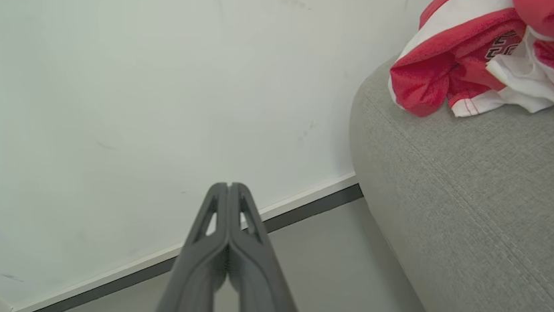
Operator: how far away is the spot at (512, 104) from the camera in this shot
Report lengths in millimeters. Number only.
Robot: 272
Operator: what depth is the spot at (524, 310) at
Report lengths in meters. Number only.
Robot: 0.203
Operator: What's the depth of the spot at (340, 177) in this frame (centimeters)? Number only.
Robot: 72.1
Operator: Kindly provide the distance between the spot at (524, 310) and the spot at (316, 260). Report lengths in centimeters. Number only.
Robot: 48.4
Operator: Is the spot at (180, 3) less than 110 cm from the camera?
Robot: yep
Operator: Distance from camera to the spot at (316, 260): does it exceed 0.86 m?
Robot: nope
